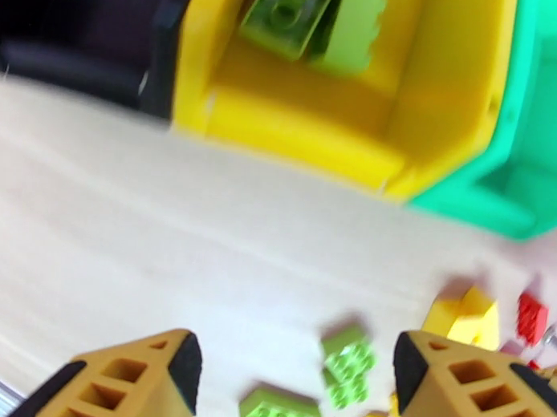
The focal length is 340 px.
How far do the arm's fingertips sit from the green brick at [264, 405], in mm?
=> 168 mm
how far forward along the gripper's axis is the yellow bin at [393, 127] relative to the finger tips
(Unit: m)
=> 0.117 m
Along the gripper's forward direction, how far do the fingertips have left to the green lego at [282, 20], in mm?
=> 104 mm
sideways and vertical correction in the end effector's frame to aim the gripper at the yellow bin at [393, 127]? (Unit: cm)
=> Right by 5.4 cm; up by 2.8 cm
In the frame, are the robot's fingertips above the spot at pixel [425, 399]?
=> Yes
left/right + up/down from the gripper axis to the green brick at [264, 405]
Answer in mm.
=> Left by 24 mm; down by 159 mm
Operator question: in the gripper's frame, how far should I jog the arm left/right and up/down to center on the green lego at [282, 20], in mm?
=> Left by 7 mm; up by 85 mm
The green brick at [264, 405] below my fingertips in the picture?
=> Yes
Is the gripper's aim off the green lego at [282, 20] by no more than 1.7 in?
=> No
